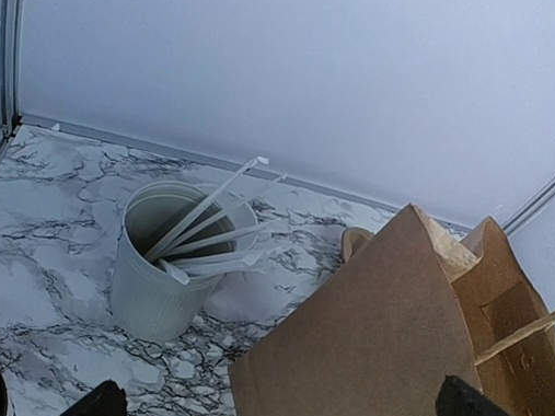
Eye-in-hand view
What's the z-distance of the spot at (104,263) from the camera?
The z-distance from the camera to the spot at (104,263) is 41.7 centimetres.
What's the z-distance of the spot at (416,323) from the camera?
The z-distance from the camera to the spot at (416,323) is 17.8 centimetres.
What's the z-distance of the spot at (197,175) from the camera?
The z-distance from the camera to the spot at (197,175) is 58.2 centimetres.
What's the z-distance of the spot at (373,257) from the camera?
The z-distance from the camera to the spot at (373,257) is 21.9 centimetres.
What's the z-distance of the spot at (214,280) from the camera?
The z-distance from the camera to the spot at (214,280) is 31.0 centimetres.
